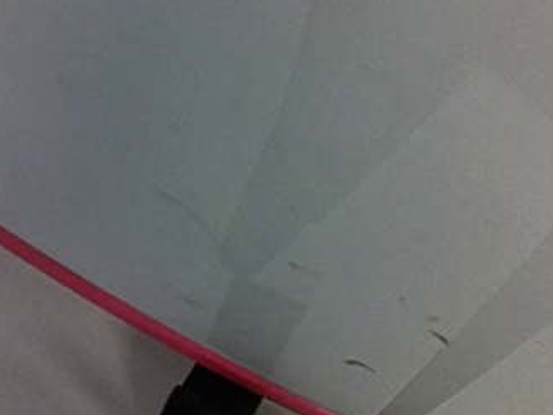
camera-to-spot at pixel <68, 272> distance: 10.8 cm
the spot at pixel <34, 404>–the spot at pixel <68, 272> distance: 2.7 cm
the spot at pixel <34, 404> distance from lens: 10.2 cm
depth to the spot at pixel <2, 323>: 10.4 cm
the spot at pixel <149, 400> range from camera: 10.6 cm
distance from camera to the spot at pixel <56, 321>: 10.6 cm
